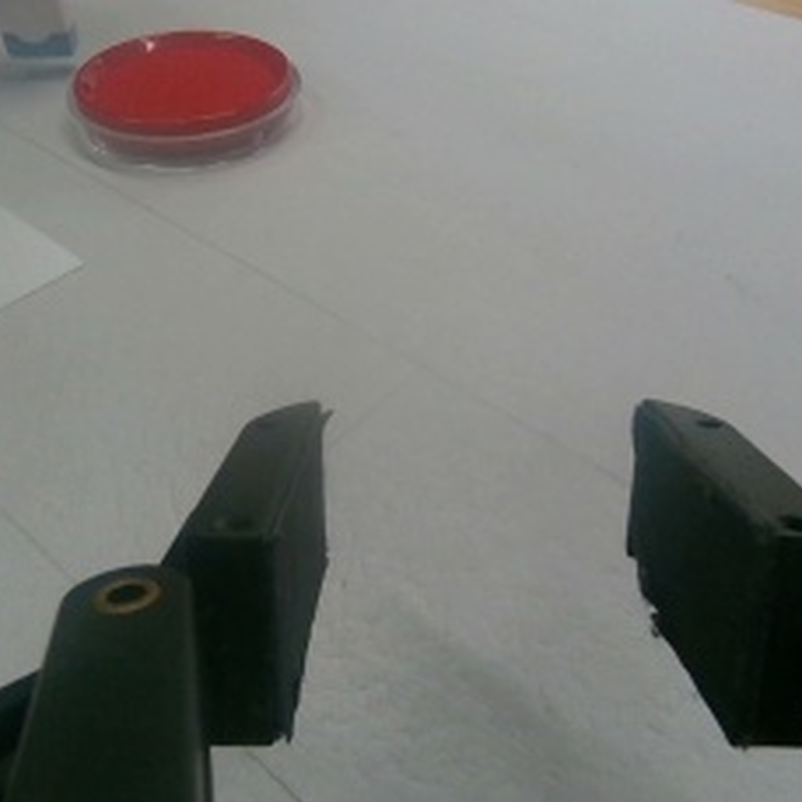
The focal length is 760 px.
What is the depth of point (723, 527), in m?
0.076
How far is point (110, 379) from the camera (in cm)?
18.5
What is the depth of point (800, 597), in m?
0.069
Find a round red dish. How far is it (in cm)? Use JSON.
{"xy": [183, 96], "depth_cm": 26.0}
